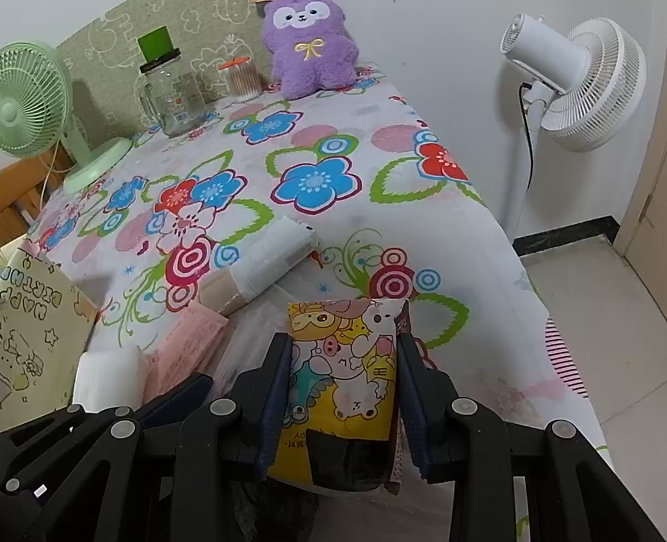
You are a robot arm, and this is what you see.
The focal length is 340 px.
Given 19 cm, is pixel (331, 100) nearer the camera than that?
no
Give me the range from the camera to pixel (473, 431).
about 6.8 cm
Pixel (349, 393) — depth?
about 10.6 cm
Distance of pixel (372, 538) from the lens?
about 11.3 cm
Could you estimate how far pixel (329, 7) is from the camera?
about 42.1 cm
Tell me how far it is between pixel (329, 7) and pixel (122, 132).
about 50.6 cm
